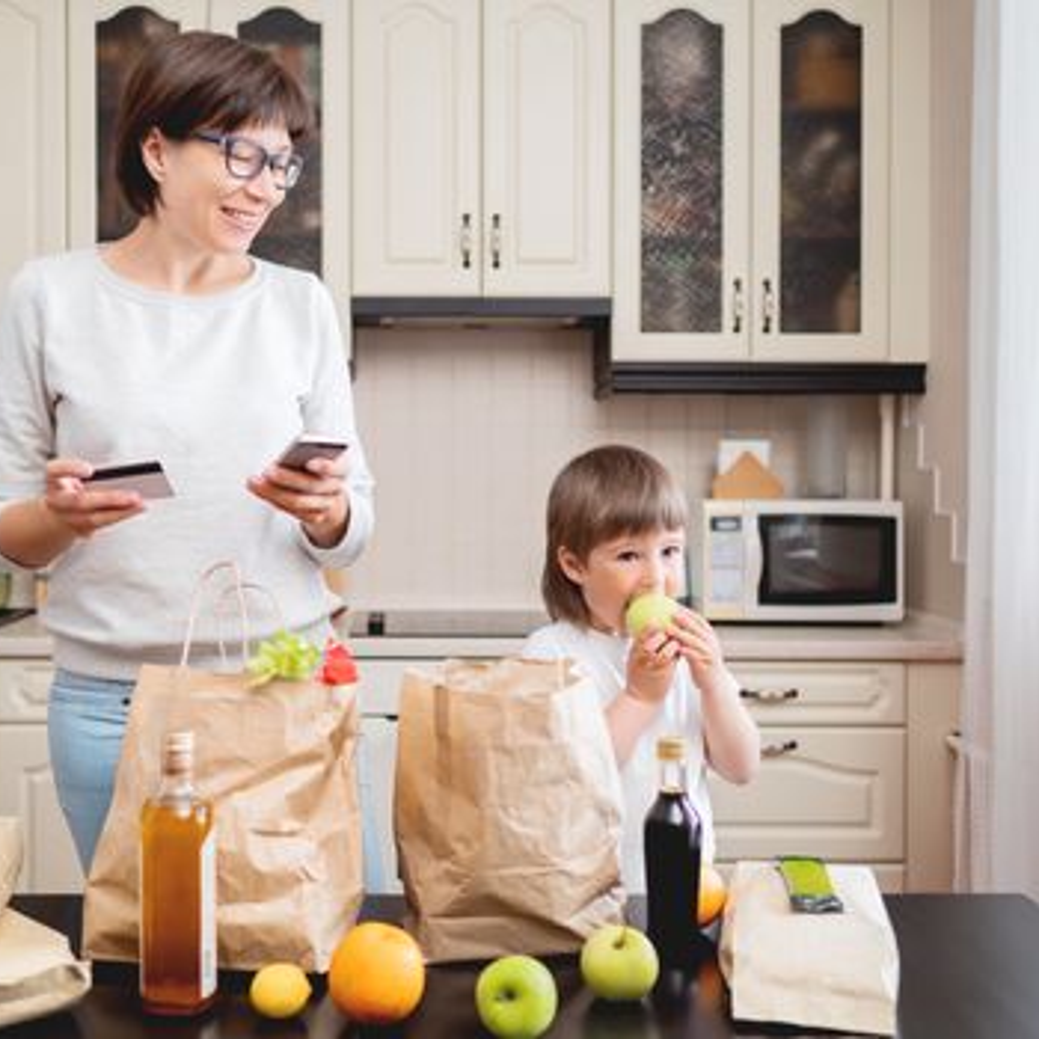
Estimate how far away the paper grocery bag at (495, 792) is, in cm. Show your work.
Opposite edges: (508, 658), (508, 955)
True span ≈ 21.7 cm
Span in pixels = 955 − 658 = 297 px
Focal length ≈ 1350 px
Depth = focal length × true span ÷ span in pixels = 1350 × 21.7 ÷ 297 = 98.6 cm
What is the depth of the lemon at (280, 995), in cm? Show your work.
Opposite edges: (248, 991), (312, 991)
True span ≈ 4.3 cm
Span in pixels = 312 − 248 = 64 px
Depth = focal length × true span ÷ span in pixels = 1350 × 4.3 ÷ 64 = 90.7 cm
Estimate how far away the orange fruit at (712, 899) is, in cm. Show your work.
Opposite edges: (711, 864), (707, 926)
True span ≈ 4.9 cm
Span in pixels = √((711 − 707)² + (926 − 864)²) = 62 px
Depth = focal length × true span ÷ span in pixels = 1350 × 4.9 ÷ 62 = 106.7 cm
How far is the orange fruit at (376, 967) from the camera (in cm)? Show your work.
Opposite edges: (376, 922), (376, 1023)
True span ≈ 6.7 cm
Span in pixels = 1023 − 922 = 101 px
Depth = focal length × true span ÷ span in pixels = 1350 × 6.7 ÷ 101 = 89.6 cm
